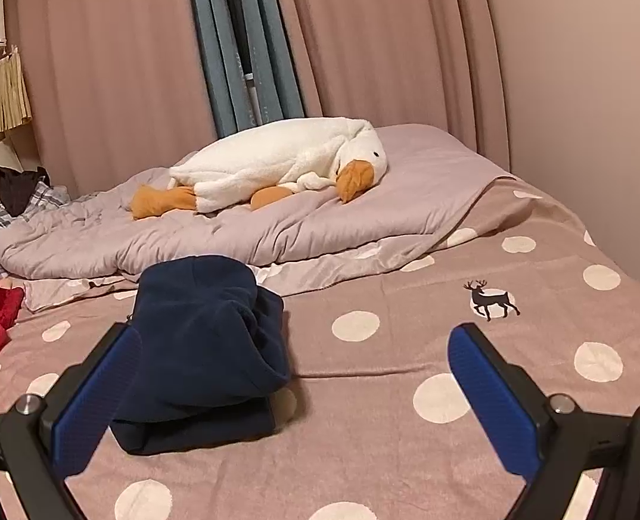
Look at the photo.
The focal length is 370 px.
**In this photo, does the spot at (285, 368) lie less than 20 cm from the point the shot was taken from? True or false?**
false

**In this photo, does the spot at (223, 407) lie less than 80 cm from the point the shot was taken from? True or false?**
true

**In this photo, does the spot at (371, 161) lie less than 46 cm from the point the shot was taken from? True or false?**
false

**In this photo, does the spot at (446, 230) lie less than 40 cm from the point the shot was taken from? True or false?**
false

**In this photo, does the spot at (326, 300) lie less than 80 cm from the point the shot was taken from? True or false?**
true

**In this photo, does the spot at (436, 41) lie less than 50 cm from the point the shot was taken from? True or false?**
false

